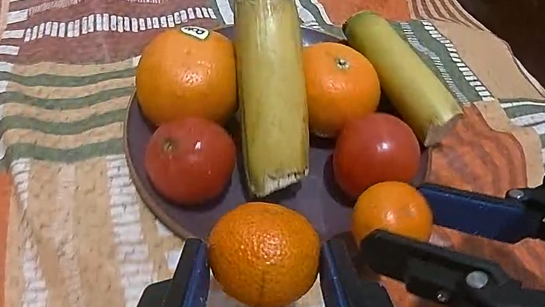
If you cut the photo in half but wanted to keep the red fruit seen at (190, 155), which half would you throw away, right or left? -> right
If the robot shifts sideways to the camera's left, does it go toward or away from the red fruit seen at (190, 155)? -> toward
